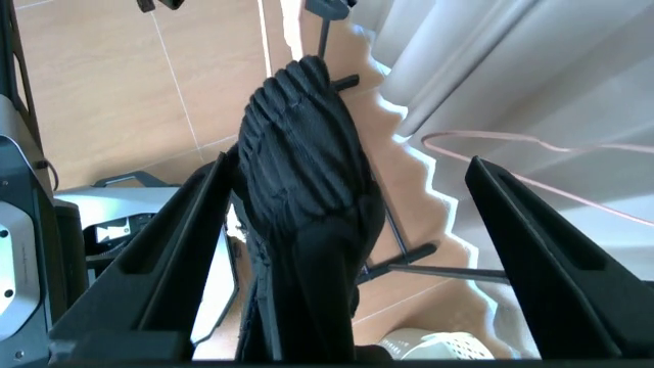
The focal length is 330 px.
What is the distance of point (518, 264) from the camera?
12.1 cm

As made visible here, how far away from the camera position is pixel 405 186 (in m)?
1.231

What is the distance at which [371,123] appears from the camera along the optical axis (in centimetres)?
126.2

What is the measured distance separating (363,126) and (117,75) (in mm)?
971

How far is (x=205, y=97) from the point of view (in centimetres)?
128.6

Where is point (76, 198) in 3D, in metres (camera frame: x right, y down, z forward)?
(-0.710, 0.042, 0.940)

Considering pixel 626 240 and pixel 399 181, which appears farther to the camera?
pixel 399 181

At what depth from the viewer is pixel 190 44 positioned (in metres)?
1.321

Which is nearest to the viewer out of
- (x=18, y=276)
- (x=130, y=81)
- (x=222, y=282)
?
(x=18, y=276)

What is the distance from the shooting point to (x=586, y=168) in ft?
2.068

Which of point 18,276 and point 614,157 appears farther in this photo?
point 614,157

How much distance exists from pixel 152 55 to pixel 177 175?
0.498m

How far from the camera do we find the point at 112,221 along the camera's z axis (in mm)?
962

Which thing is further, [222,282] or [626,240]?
[222,282]

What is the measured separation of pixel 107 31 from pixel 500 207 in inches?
63.42

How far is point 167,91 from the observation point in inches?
50.24

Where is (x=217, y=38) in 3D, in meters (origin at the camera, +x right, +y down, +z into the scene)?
(-0.431, -0.593, 1.337)

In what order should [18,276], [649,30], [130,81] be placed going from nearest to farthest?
[18,276]
[649,30]
[130,81]

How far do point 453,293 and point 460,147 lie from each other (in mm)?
538

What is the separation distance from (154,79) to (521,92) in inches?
49.02

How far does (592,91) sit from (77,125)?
5.022ft

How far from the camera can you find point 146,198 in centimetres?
96.6

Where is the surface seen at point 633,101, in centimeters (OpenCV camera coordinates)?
(49.1, -13.1, 51.5)
